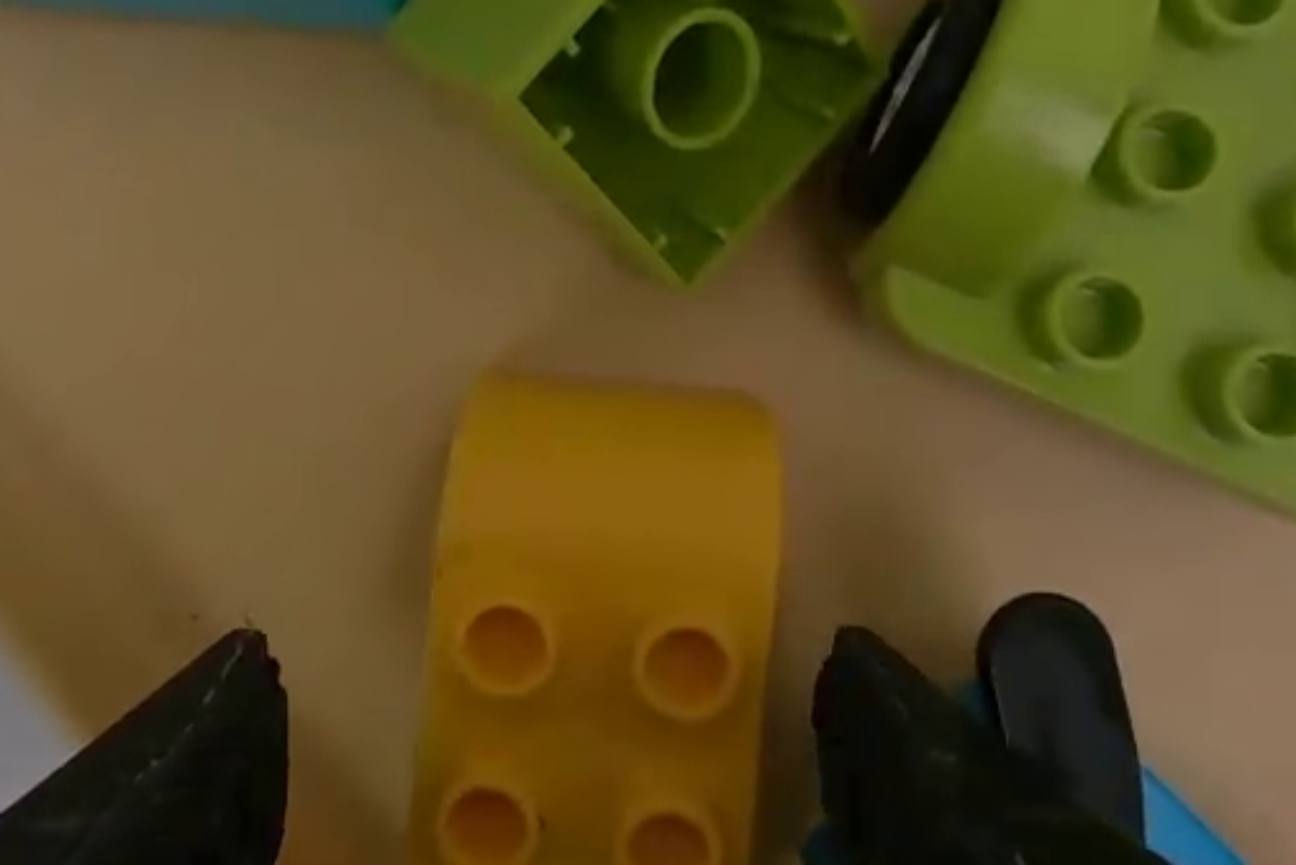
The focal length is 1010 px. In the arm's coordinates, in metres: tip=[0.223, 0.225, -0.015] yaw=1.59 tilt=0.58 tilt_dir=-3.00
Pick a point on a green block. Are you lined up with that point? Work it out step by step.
Green block: pixel (658, 47)
Where the gripper would land: (542, 688)
Gap right in the image ~ 0.011 m
Gap up in the image ~ 0.059 m
Image right, in the arm's axes = (cos(yaw), sin(yaw)) = (cos(1.59), sin(1.59)) = (-0.019, 1.000)
Image up, in the arm's axes = (-sin(yaw), cos(yaw)) = (-1.000, -0.019)
Move = gap right * image right + gap up * image up = 0.011 * (-0.019, 1.000) + 0.059 * (-1.000, -0.019) = (-0.059, 0.010) m
Goal = tip + move = (0.223, 0.225) + (-0.059, 0.010) = (0.164, 0.235) m
Length of the move = sqrt((-0.059)**2 + 0.010**2) = 0.060 m
Lined up (within 0.02 m)? 0.060 >= 0.02, so no
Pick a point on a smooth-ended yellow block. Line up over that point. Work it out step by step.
Smooth-ended yellow block: pixel (606, 532)
Where the gripper would land: (542, 688)
Gap right in the image ~ 0.006 m
Gap up in the image ~ 0.015 m
Image right, in the arm's axes = (cos(yaw), sin(yaw)) = (cos(1.59), sin(1.59)) = (-0.019, 1.000)
Image up, in the arm's axes = (-sin(yaw), cos(yaw)) = (-1.000, -0.019)
Move = gap right * image right + gap up * image up = 0.006 * (-0.019, 1.000) + 0.015 * (-1.000, -0.019) = (-0.015, 0.006) m
Goal = tip + move = (0.223, 0.225) + (-0.015, 0.006) = (0.208, 0.231) m
Length of the move = sqrt((-0.015)**2 + 0.006**2) = 0.016 m
Already lined up (within 0.02 m)? 0.016 < 0.02, so yes
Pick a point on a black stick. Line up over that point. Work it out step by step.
Black stick: pixel (1061, 704)
Where the gripper would land: (542, 688)
Gap right in the image ~ 0.045 m
Gap up in the image ~ 0.001 m
Image right, in the arm's axes = (cos(yaw), sin(yaw)) = (cos(1.59), sin(1.59)) = (-0.019, 1.000)
Image up, in the arm's axes = (-sin(yaw), cos(yaw)) = (-1.000, -0.019)
Move = gap right * image right + gap up * image up = 0.045 * (-0.019, 1.000) + 0.001 * (-1.000, -0.019) = (-0.002, 0.045) m
Goal = tip + move = (0.223, 0.225) + (-0.002, 0.045) = (0.221, 0.270) m
Length of the move = sqrt((-0.002)**2 + 0.045**2) = 0.045 m
Already lined up (within 0.02 m)? 0.045 >= 0.02, so no
